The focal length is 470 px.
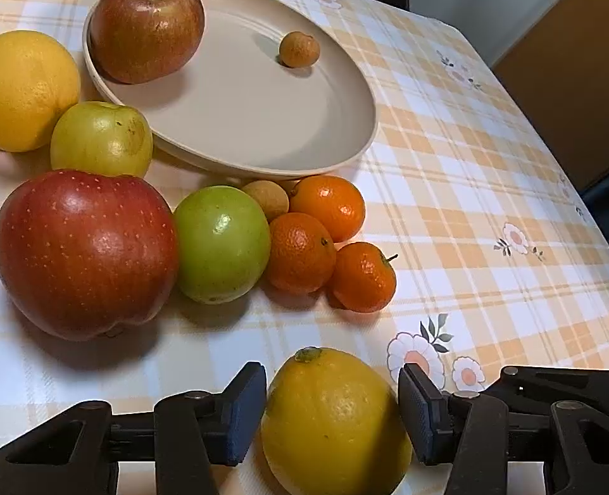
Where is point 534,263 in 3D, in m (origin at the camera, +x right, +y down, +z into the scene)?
(0.190, 0.012, 0.359)

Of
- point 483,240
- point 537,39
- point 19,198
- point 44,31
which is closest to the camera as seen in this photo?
point 19,198

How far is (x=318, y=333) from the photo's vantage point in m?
0.228

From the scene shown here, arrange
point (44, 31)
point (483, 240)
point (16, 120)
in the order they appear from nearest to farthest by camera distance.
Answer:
point (16, 120), point (44, 31), point (483, 240)

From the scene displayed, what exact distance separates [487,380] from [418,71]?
0.318 metres

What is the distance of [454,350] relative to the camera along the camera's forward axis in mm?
264

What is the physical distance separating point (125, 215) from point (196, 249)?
1.51 inches

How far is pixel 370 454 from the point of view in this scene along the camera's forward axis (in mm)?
136

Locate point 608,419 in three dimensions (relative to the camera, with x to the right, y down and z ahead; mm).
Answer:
(64, 36, 80)

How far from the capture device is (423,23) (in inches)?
22.04

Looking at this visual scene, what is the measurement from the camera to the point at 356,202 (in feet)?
0.813

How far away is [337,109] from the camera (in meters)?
0.325

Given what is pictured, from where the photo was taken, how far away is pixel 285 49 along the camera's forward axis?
322 millimetres

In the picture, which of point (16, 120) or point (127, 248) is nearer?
point (127, 248)

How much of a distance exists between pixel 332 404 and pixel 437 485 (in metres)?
0.114

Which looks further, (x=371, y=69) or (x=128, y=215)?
(x=371, y=69)

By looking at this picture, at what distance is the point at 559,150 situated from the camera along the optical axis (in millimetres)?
846

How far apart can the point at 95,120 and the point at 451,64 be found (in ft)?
1.484

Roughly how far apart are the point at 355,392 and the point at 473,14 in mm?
1451

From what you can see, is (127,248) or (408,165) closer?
(127,248)

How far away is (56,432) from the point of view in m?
0.082

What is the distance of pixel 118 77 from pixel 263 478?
214 millimetres

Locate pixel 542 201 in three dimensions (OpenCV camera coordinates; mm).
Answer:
(235, -47, 428)
